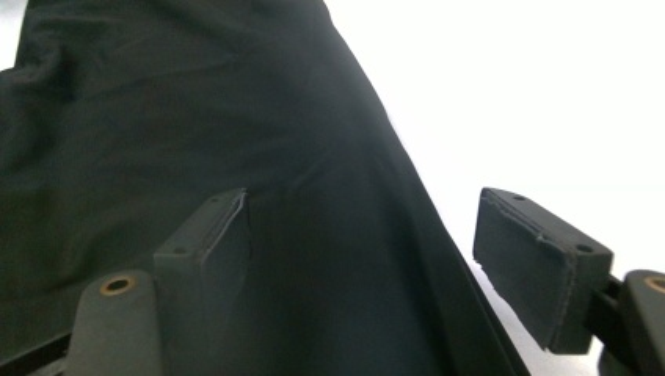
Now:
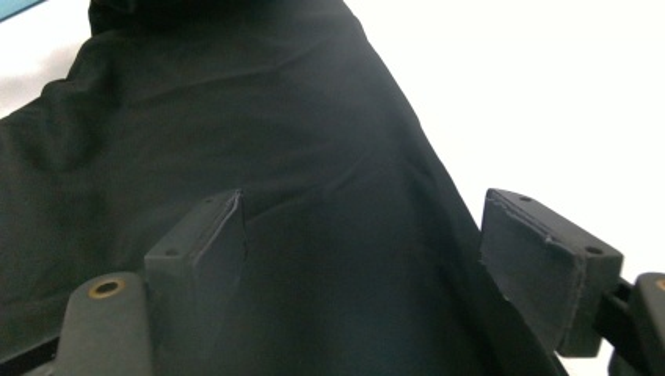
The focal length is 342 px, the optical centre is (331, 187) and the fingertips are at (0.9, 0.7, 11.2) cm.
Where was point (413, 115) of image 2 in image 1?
[381, 107]
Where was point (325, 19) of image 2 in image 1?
[291, 4]
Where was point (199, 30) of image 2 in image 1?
[159, 13]
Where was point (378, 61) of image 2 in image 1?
[347, 51]
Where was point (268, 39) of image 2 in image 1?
[233, 25]
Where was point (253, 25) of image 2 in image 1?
[215, 8]
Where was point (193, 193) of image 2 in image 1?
[153, 191]
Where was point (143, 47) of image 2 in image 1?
[96, 31]
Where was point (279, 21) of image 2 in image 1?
[242, 4]
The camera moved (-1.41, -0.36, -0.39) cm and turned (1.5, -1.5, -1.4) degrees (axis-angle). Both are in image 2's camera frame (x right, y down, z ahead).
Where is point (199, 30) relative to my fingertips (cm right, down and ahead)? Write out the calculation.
In image 1: (159, 13)
Lens distortion: small
Corrected for the turn = (159, 13) rotated by (-1.5, 1.5, 1.4) degrees = (176, 22)
Shift in x = 176 - 199 = -23 px
Pixels from centre = 176 - 331 = -155 px
Depth = (focal length * move right - pixels from centre * move ahead) / shift = (342 * (-1.41) - (-155) * (-0.39)) / (-23) = (-482.22 - 60.45) / (-23) = -542.67 / (-23) = 23.6 cm
Right of the camera = (x - centre x) * depth / focal length = (199 - 331) * 23.6 / 342 = -9.1 cm
Down from the camera = (y - centre y) * depth / focal length = (30 - 187) * 23.6 / 342 = -10.8 cm
Offset = (right, down, depth) - fingertips = (-9.1, -10.8, 23.6) - (0.9, 0.7, 11.2) = (-10.0, -11.5, 12.4) cm
Between the fingers? no
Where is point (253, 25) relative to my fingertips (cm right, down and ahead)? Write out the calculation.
In image 1: (215, 8)
Lens distortion: small
Corrected for the turn = (215, 8) rotated by (-1.5, 1.5, 1.4) degrees = (231, 18)
Shift in x = 231 - 253 = -22 px
Pixels from centre = 231 - 331 = -100 px
Depth = (focal length * move right - pixels from centre * move ahead) / shift = (342 * (-1.41) - (-100) * (-0.39)) / (-22) = (-482.22 - 39) / (-22) = -521.22 / (-22) = 23.7 cm
Right of the camera = (x - centre x) * depth / focal length = (253 - 331) * 23.7 / 342 = -5.4 cm
Down from the camera = (y - centre y) * depth / focal length = (25 - 187) * 23.7 / 342 = -11.2 cm
Offset = (right, down, depth) - fingertips = (-5.4, -11.2, 23.7) - (0.9, 0.7, 11.2) = (-6.3, -11.9, 12.5) cm
Between the fingers? no
